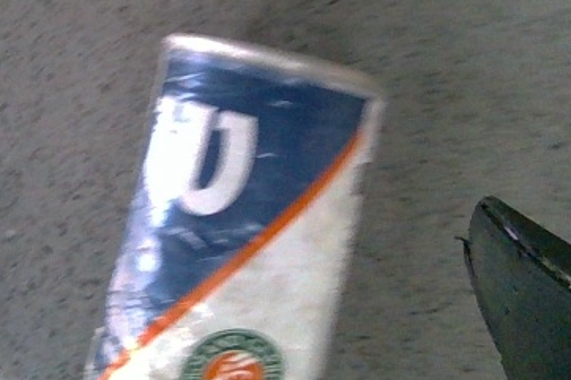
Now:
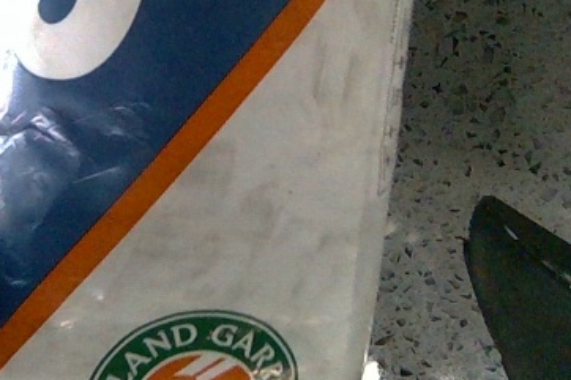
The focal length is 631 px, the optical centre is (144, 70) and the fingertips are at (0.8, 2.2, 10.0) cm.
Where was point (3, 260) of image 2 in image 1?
[159, 290]
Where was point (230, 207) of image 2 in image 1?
[265, 282]
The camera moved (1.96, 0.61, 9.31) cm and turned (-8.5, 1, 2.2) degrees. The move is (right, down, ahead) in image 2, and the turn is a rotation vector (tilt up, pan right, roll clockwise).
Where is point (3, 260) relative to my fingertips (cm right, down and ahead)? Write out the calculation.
In image 1: (159, 290)
Lens distortion: small
Corrected for the turn = (159, 290) rotated by (8.5, -1, -2.2) degrees = (154, 189)
Shift in x = 154 − 3 = 151 px
Pixels from centre = 154 − 144 = 10 px
Depth = (focal length × move right − pixels from centre × move ahead) ÷ shift = (631 × 1.96 − 10 × 9.31) ÷ 151 = (1236.76 − 93.1) ÷ 151 = 1143.66 ÷ 151 = 7.6 cm
Right of the camera = (x − centre x) × depth ÷ focal length = (3 − 144) × 7.6 ÷ 631 = -1.7 cm
Down from the camera = (y − centre y) × depth ÷ focal length = (260 − 70) × 7.6 ÷ 631 = 2.3 cm
From the fingertips = (right, down, depth) − fingertips = (-1.7, 2.3, 7.6) − (0.8, 2.2, 10.0) = (-2.5, 0.1, -2.4) cm
Would the fingertips close on that exact spot? maybe
